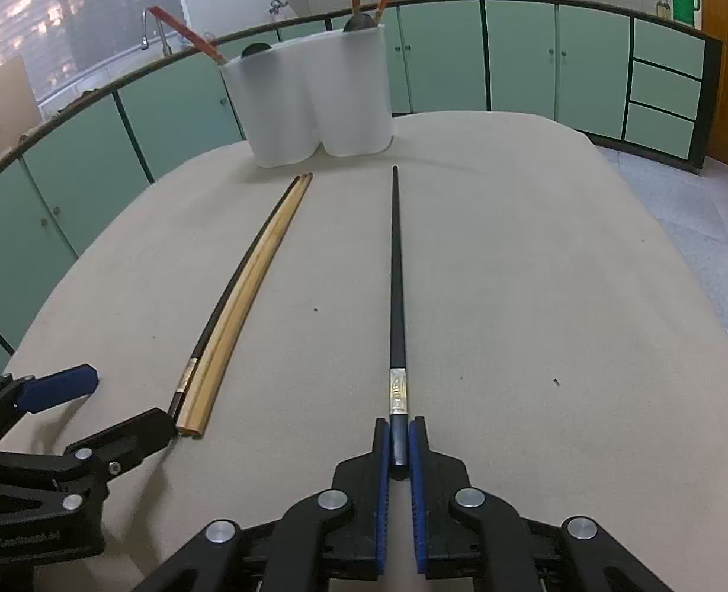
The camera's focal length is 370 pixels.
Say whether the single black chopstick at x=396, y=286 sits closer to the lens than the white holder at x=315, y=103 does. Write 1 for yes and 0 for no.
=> 1
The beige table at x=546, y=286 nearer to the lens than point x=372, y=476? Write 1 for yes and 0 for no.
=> 0
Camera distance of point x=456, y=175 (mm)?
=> 264 millimetres
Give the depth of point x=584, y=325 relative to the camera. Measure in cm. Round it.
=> 14 centimetres
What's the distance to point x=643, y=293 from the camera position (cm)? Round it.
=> 15 centimetres
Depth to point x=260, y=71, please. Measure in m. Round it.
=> 0.27 metres
